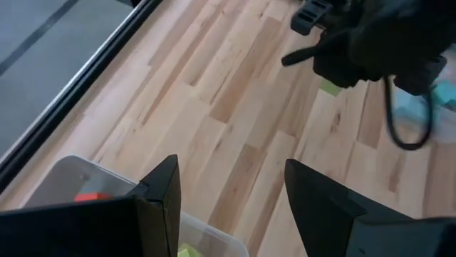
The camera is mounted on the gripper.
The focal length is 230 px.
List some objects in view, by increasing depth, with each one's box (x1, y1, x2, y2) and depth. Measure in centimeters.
1. clear plastic bin: [25, 156, 249, 257], 34.3 cm
2. clear plastic bin: [393, 44, 456, 143], 41.4 cm

